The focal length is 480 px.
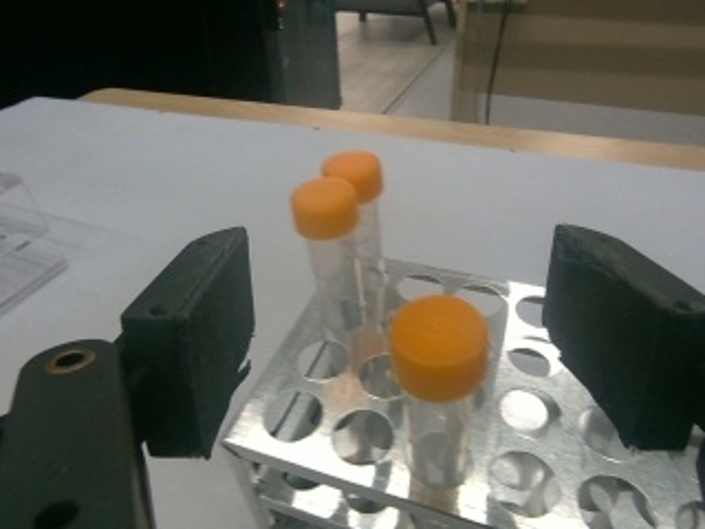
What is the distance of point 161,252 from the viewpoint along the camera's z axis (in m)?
0.350

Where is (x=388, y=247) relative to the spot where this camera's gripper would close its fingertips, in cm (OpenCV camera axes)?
(1.4, -1.8, 22.7)

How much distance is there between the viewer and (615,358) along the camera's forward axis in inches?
3.12

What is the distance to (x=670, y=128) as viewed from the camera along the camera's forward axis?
2037mm

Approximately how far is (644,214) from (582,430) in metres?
0.279

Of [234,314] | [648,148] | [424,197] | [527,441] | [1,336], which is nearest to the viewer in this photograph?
[234,314]

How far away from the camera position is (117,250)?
1.162 feet

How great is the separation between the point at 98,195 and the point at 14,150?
0.536 feet

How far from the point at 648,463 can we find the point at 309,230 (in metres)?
0.118

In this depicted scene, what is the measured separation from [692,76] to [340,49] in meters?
2.502

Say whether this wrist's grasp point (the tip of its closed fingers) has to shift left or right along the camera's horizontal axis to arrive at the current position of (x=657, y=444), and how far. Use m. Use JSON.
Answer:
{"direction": "right", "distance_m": 0.037}

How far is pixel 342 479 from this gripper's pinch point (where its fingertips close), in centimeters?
6.0

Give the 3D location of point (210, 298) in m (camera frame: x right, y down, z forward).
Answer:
(-0.023, 0.006, 0.080)

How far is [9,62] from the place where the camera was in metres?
1.029

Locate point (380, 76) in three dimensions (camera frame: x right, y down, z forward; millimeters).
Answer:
(166, -1127, 2855)

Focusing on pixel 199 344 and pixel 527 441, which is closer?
pixel 199 344

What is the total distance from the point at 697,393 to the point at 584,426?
0.255 ft

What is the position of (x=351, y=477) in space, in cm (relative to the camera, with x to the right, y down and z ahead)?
(0.0, 6.0, 13.4)

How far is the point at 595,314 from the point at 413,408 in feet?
0.149

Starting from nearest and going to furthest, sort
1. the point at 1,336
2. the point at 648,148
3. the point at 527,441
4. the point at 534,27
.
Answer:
the point at 527,441
the point at 1,336
the point at 648,148
the point at 534,27

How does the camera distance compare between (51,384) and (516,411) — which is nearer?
(51,384)

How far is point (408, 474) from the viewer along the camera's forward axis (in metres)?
0.133

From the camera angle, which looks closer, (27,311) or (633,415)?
(633,415)

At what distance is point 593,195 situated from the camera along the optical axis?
15.03 inches

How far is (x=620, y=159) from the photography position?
463 mm

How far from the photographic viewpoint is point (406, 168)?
42.9 cm

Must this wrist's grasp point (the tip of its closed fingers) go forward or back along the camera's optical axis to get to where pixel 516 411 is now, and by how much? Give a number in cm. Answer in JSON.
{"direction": "forward", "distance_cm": 3.5}
